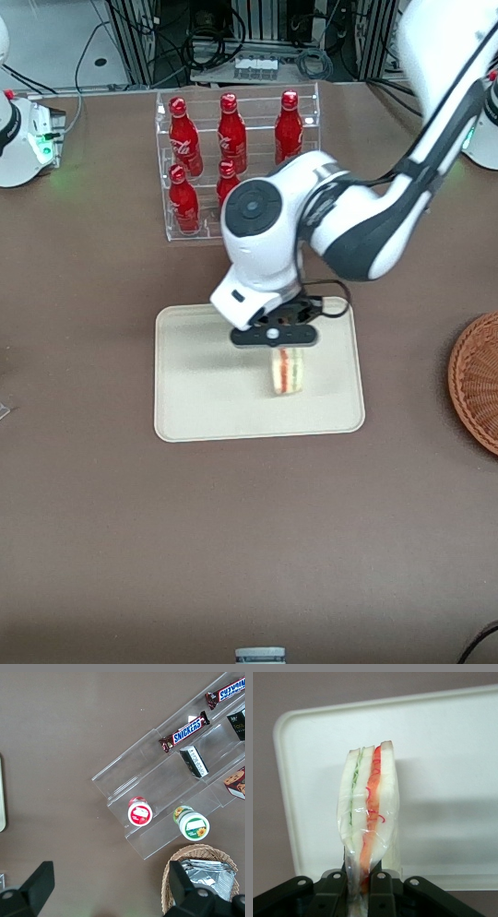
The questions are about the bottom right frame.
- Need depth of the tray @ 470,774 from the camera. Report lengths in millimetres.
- 260 millimetres.
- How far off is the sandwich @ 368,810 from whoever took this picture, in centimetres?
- 15.1 centimetres.
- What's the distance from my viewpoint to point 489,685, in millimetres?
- 242 millimetres.
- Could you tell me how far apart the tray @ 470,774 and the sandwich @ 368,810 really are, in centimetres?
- 17.5 centimetres.
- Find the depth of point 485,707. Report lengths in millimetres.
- 246 millimetres.
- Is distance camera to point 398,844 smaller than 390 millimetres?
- Yes.
